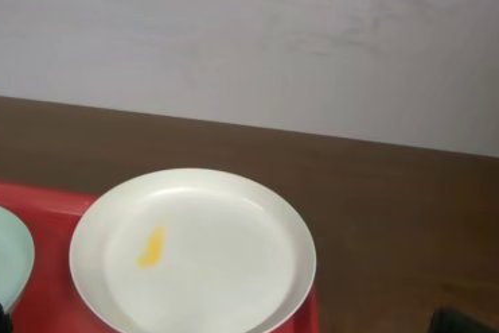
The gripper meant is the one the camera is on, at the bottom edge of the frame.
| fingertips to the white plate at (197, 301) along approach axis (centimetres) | 17.8 |
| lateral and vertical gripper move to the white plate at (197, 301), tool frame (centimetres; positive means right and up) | (-1.5, -15.2) |
